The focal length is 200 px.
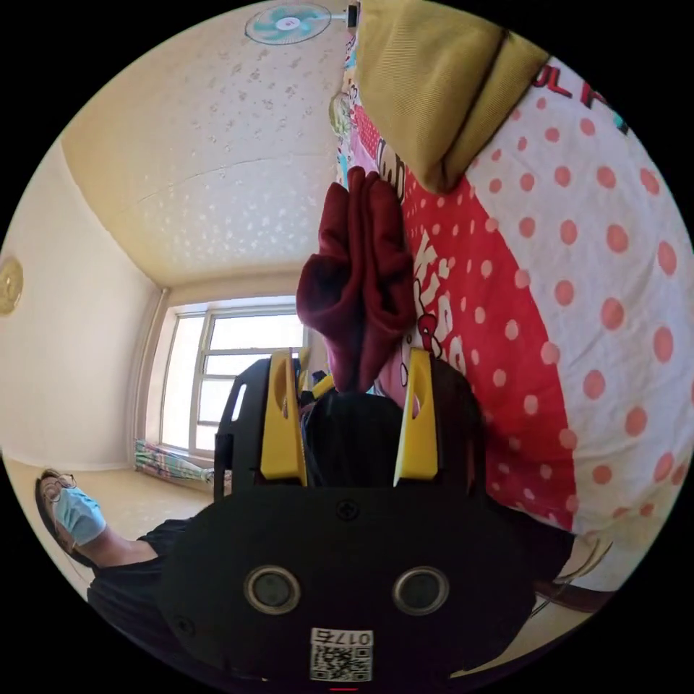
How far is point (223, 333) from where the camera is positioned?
7.568 ft

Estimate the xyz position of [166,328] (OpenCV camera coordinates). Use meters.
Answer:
(-2.464, -0.345, 2.081)

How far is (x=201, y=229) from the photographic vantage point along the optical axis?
145.1 cm

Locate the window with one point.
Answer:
(231, 376)

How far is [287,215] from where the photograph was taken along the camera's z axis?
151.0 cm

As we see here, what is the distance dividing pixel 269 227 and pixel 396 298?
2.019 m

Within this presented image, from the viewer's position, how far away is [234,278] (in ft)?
7.383

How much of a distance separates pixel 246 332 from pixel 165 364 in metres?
1.258

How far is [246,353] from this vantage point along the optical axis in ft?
7.327

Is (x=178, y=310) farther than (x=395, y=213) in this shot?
Yes

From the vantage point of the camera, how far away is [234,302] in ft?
7.411

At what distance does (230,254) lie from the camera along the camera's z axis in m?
1.867

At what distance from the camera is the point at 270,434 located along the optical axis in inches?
2.77

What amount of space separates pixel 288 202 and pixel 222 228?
2.402ft

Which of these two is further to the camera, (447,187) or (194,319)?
(194,319)

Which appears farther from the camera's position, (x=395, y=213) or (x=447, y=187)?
(x=395, y=213)

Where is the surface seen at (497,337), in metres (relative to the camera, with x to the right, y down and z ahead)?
(0.067, -0.007, 0.077)

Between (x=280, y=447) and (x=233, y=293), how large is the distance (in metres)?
2.648
